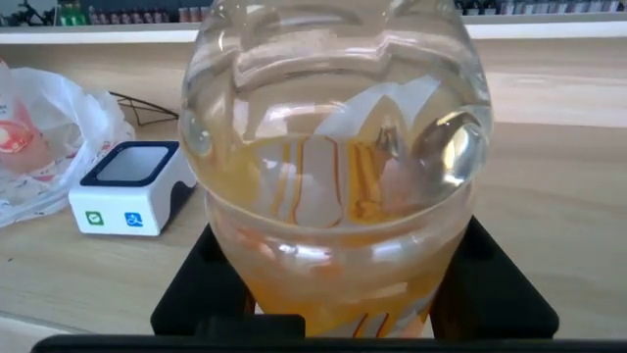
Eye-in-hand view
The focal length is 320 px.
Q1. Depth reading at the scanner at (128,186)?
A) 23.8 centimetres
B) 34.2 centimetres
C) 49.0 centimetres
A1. B

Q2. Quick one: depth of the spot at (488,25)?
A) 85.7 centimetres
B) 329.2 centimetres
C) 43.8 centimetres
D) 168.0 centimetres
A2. C

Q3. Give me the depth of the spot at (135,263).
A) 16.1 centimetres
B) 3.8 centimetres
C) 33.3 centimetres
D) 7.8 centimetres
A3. C

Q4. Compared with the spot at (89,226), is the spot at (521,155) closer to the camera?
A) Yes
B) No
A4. B

